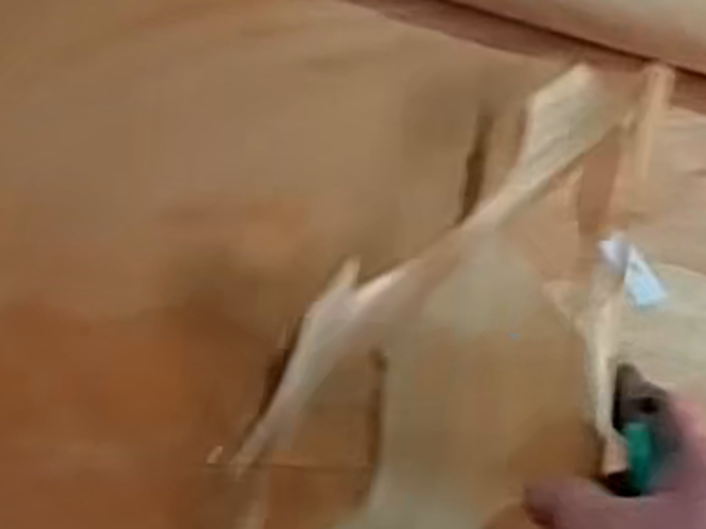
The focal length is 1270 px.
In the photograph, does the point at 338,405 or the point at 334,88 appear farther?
the point at 334,88

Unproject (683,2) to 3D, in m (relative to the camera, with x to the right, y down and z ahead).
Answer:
(0.152, -0.120, 0.574)

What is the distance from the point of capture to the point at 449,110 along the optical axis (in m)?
0.595

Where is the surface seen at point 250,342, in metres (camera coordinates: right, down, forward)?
(-0.044, 0.034, 0.558)

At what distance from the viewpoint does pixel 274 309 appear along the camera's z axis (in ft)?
1.841

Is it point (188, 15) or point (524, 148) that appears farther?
point (188, 15)

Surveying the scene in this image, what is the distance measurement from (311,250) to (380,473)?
0.108m

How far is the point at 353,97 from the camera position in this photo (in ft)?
1.970

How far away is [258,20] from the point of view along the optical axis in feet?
2.045

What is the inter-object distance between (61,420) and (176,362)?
53 millimetres

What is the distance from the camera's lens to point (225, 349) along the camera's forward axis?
1.834 feet

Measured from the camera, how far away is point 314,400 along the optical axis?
21.29 inches

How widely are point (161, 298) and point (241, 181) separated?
6.7 centimetres

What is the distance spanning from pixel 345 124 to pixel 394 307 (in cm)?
10.1

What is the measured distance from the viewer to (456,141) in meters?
0.590

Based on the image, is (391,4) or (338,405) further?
(391,4)

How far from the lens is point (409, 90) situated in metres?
0.600

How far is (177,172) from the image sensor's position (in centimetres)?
59.6

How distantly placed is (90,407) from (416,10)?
242 millimetres

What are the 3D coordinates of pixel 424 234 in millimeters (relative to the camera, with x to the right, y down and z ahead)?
(32, -14, 574)

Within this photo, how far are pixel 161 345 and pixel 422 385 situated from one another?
0.117 meters
